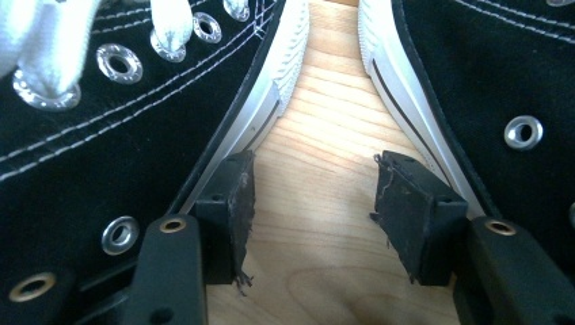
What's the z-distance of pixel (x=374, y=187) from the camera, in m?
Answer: Approximately 0.114m.
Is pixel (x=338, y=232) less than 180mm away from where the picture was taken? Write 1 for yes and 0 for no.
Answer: 1
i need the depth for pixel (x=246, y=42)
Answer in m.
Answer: 0.108m from the camera.
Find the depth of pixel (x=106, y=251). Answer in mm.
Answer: Its depth is about 71mm.
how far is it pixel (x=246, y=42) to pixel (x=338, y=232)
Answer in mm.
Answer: About 77mm.
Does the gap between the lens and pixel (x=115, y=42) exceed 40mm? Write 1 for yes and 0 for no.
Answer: 1
